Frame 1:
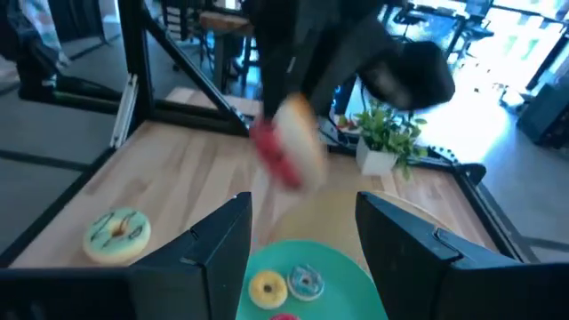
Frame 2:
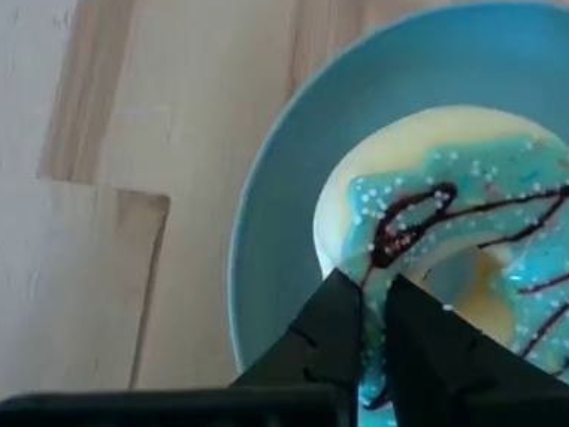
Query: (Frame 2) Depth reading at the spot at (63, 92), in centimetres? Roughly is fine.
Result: 17 centimetres
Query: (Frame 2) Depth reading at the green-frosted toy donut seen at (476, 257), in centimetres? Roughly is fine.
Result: 11 centimetres
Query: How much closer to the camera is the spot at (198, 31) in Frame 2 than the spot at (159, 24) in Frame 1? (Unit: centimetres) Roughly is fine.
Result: 36 centimetres
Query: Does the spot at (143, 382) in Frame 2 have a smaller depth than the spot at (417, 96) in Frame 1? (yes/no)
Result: yes
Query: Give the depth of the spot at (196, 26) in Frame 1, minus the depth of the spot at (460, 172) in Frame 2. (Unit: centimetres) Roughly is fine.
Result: 147 centimetres
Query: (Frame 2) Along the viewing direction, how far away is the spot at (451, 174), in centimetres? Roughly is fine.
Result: 10 centimetres
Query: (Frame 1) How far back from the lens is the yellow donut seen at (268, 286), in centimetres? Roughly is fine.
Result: 37 centimetres
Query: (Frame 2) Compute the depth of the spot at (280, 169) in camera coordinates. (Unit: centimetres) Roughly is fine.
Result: 15 centimetres
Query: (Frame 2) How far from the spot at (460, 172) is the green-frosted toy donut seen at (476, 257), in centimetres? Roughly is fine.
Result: 2 centimetres
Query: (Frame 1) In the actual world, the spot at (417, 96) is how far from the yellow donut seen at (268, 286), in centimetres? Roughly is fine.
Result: 29 centimetres
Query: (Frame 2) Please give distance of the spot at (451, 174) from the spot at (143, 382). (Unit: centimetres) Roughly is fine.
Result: 11 centimetres
